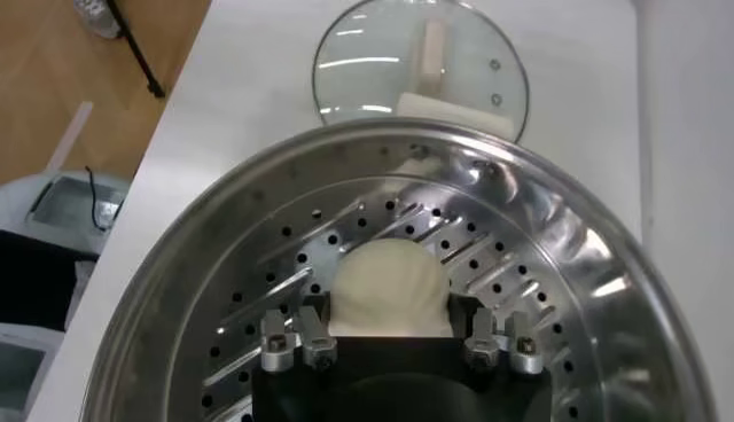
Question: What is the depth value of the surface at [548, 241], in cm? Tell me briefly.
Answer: The surface at [548, 241] appears at a camera distance of 25.8 cm.

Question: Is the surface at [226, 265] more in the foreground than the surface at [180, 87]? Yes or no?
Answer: yes

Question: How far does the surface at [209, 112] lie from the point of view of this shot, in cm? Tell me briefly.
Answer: In camera coordinates, the surface at [209, 112] has a depth of 45.0 cm.

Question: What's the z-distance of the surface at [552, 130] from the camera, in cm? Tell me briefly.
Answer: Measured from the camera, the surface at [552, 130] is 48.2 cm away.

